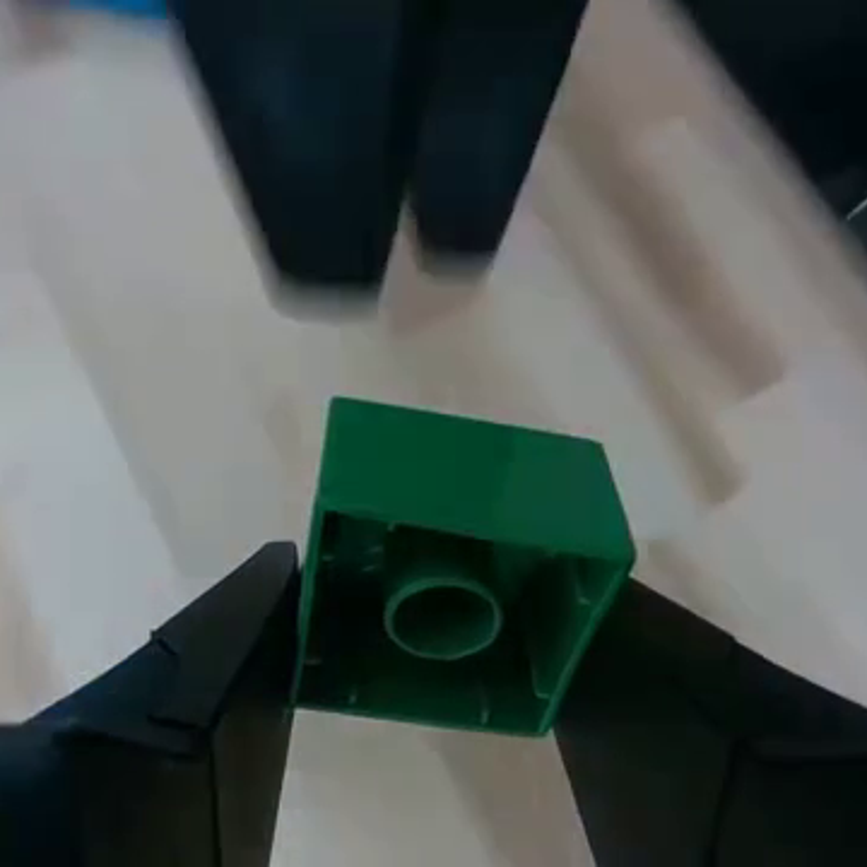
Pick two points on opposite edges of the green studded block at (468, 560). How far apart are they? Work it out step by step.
Real size ≈ 3.6 cm
Edge pixels: (442, 726), (491, 422)
Size in pixels = √((491 − 442)² + (726 − 422)²) = 308 px
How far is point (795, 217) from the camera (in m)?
0.298
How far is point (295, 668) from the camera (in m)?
0.089
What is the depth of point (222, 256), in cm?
26.3
